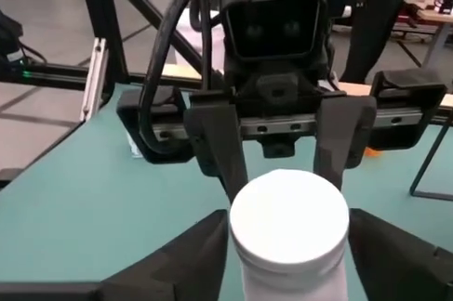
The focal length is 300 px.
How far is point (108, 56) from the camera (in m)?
0.55
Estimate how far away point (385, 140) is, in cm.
19.7
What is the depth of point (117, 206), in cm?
36.8
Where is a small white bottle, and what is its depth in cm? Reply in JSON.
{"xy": [288, 210], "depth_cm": 9.6}
